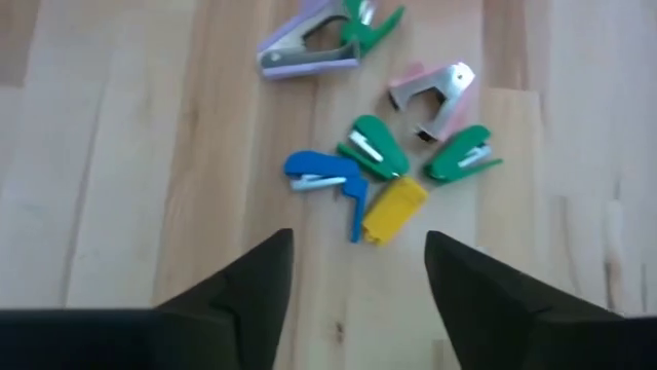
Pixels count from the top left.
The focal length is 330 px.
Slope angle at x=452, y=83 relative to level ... 12°
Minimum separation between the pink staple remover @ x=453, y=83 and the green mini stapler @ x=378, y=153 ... 1.0 cm
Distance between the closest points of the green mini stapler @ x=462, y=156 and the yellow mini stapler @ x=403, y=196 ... 1.0 cm
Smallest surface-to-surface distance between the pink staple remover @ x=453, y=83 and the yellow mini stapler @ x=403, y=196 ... 2.2 cm
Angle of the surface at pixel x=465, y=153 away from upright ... 82°
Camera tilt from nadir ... 8°
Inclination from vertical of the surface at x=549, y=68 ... 90°
